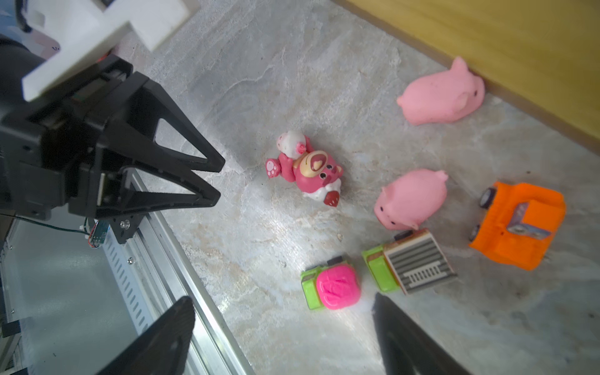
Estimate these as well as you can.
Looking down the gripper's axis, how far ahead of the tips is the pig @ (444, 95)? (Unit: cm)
8.0 centimeters
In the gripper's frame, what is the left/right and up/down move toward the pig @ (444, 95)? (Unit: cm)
Right by 10.3 centimeters, then up by 7.6 centimeters
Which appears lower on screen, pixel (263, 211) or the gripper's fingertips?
The gripper's fingertips
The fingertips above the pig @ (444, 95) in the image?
No
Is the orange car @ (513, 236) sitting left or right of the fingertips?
Right
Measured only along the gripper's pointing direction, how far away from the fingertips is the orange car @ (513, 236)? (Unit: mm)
28 millimeters
